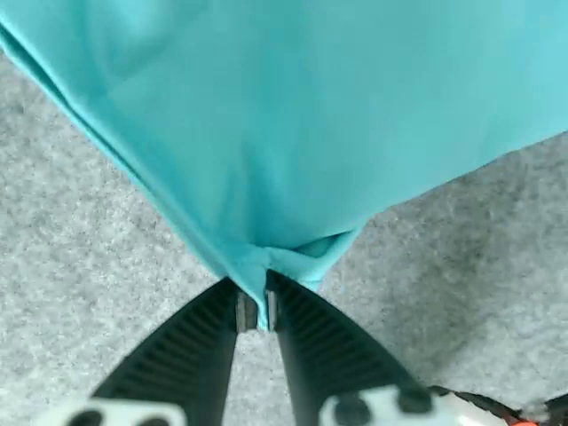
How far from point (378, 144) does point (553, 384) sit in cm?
19.0

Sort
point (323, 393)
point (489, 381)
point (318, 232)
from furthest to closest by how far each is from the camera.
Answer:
point (489, 381)
point (318, 232)
point (323, 393)

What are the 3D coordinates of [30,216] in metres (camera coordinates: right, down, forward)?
(-0.101, 0.001, 0.161)

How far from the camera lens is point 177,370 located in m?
0.087

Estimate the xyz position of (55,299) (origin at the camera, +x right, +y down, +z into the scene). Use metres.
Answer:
(-0.102, 0.039, 0.181)

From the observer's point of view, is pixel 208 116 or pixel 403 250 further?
pixel 403 250

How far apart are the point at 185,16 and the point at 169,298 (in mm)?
119

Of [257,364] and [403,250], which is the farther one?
[257,364]

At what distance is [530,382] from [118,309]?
225mm

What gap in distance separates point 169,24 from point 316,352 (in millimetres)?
104

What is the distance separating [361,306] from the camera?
192 mm

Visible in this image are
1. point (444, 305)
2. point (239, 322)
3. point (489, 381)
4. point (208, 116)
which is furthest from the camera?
point (489, 381)

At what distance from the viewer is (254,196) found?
0.150m

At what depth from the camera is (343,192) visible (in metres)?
0.153

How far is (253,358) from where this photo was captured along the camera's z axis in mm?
203

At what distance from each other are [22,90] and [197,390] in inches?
4.75

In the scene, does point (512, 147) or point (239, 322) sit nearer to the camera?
point (239, 322)

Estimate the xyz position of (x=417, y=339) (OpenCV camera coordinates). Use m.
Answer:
(0.069, 0.064, 0.204)

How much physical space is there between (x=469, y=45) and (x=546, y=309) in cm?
14.2

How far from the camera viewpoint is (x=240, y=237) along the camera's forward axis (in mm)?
155

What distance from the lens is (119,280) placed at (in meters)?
0.178

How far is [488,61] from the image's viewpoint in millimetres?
138

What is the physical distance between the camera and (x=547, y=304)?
19.9cm
